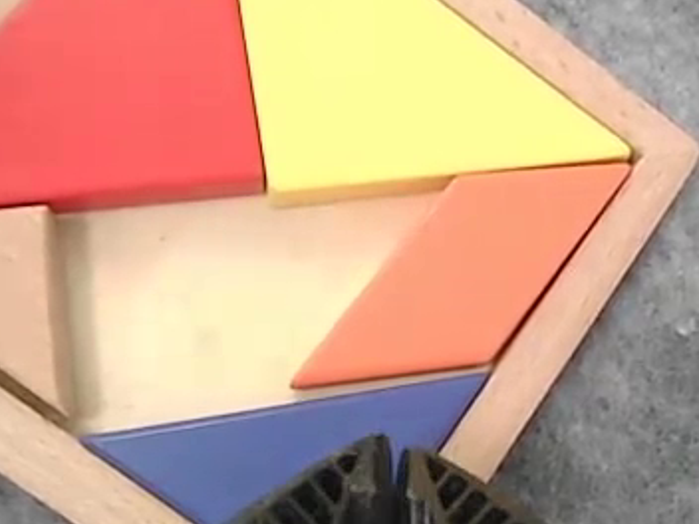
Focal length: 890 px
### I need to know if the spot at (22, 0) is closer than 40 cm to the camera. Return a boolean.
true

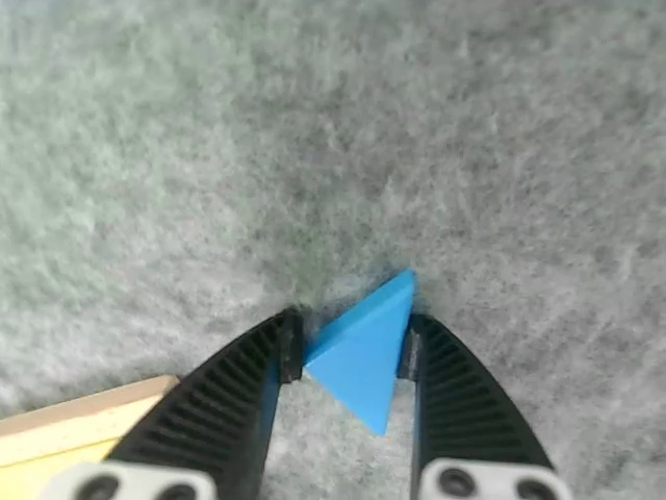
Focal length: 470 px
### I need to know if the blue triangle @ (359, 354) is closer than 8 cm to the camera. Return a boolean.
false

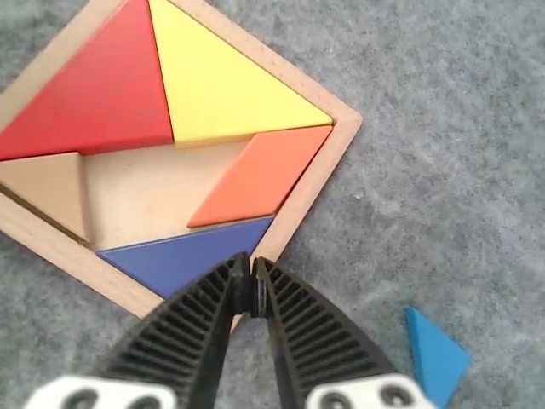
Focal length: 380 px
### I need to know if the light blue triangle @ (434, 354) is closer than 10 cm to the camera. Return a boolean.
false

